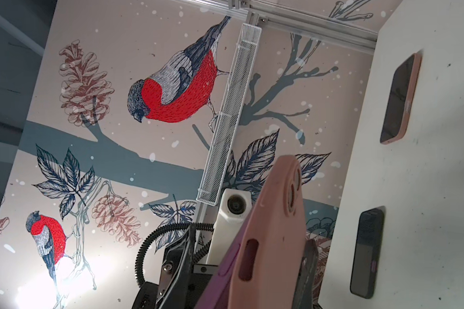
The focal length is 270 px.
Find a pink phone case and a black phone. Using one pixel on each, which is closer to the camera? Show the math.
Pink phone case: pixel (258, 287), depth ≈ 9.6 cm
Black phone: pixel (371, 218), depth ≈ 50.4 cm
Comparison: 9.6 < 50.4
Closer: pink phone case
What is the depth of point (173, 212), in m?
0.793
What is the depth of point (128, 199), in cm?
79.6
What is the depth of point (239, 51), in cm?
72.4
